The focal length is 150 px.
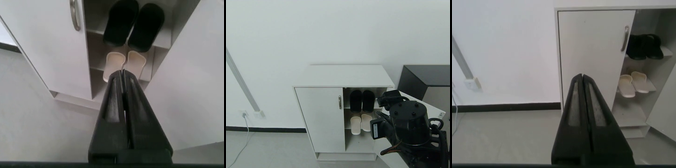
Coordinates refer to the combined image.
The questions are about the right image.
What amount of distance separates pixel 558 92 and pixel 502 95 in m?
0.346

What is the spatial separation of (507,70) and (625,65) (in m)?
0.643

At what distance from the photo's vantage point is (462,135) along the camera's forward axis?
92.7 centimetres

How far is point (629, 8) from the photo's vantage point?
0.427 metres

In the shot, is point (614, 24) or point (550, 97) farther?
point (550, 97)

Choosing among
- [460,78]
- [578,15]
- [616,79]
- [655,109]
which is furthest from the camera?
[460,78]

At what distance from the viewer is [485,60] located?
812 millimetres

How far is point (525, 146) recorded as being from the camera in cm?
85.3

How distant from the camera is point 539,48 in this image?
30.24 inches

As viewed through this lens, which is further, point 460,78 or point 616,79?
point 460,78

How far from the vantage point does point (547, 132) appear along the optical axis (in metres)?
0.909

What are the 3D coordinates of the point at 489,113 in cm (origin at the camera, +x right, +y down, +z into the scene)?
(-49.2, 19.3, 102.6)

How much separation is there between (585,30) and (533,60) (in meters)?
0.417

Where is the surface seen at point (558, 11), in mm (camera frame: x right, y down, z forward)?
(-16, -198, 422)

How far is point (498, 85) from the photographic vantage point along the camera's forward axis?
91.0 centimetres

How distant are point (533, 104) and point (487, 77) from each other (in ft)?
1.013

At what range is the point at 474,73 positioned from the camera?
86.2cm
